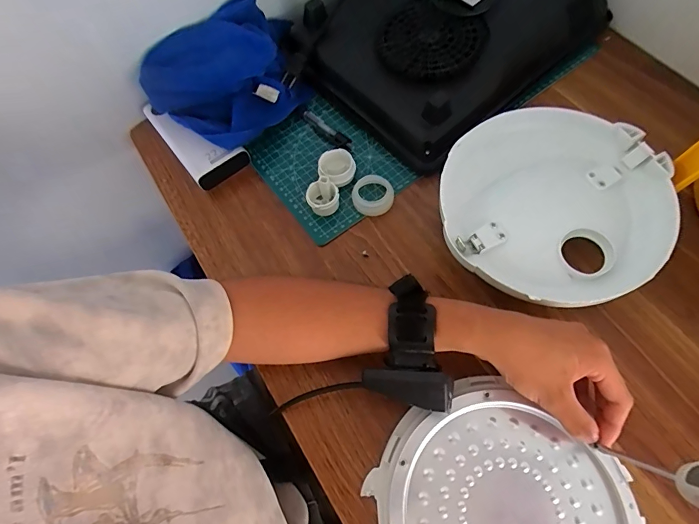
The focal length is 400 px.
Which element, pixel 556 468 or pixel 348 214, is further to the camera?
pixel 348 214

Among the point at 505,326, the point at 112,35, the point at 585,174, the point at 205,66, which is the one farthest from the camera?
the point at 112,35

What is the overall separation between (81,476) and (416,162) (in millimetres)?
389

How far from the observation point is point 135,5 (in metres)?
0.502

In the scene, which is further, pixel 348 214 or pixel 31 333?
pixel 348 214

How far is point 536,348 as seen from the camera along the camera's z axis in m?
0.287

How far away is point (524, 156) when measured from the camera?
410mm

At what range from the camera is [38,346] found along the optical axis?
0.730 feet

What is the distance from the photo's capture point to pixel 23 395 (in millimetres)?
199

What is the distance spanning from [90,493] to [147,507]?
42 mm

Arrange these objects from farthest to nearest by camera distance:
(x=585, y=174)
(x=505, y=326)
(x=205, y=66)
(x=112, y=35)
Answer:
1. (x=112, y=35)
2. (x=205, y=66)
3. (x=585, y=174)
4. (x=505, y=326)

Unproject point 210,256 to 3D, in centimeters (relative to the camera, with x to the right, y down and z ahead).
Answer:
(-14.9, -0.5, 43.6)

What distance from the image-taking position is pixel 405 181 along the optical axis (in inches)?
17.88

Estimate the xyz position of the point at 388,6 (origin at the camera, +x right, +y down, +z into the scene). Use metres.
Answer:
(0.047, -0.305, 0.482)

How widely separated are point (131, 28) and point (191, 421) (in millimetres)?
535

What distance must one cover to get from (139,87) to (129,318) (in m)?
0.343

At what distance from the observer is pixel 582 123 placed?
39.8cm

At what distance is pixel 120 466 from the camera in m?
0.245

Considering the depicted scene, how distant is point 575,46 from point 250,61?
1.295ft

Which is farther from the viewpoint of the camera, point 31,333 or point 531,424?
point 531,424

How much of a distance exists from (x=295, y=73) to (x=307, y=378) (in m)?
0.351

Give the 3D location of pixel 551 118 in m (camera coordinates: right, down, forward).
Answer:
(0.204, -0.144, 0.401)

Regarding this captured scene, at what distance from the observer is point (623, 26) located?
0.518 metres
